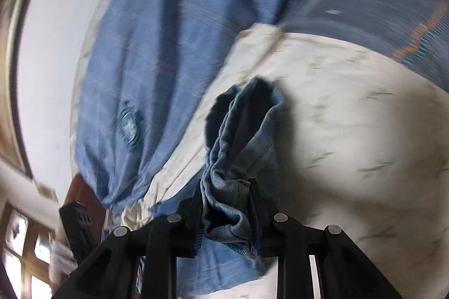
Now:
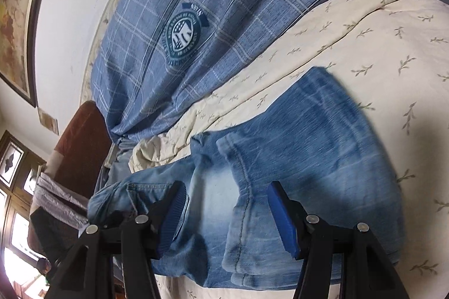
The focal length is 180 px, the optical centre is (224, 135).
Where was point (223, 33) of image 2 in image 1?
[154, 125]
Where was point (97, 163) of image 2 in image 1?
[98, 228]
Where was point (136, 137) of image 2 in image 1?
[122, 204]
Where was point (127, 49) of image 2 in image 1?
[97, 138]
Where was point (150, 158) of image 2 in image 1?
[135, 220]
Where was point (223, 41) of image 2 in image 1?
[156, 130]
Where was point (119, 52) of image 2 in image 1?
[91, 141]
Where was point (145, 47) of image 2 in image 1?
[108, 136]
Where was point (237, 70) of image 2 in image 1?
[173, 149]
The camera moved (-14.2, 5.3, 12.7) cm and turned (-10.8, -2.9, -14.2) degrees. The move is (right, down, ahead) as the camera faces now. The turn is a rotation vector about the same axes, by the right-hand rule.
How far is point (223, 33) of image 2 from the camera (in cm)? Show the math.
Same point in image 1: (154, 125)
Lens distortion: too large to triangulate
Estimated depth ~ 32.7 cm
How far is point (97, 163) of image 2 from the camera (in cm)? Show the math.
Same point in image 1: (98, 228)
Lens distortion: too large to triangulate
Estimated depth ~ 82.1 cm
